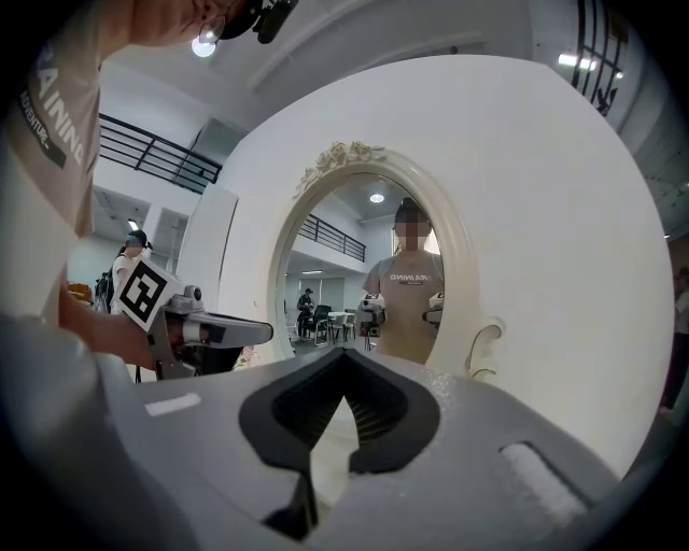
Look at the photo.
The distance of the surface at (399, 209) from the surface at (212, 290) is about 1.142 m.
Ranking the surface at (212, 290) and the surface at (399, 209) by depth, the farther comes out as the surface at (212, 290).
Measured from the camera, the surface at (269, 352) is 0.417 m away.
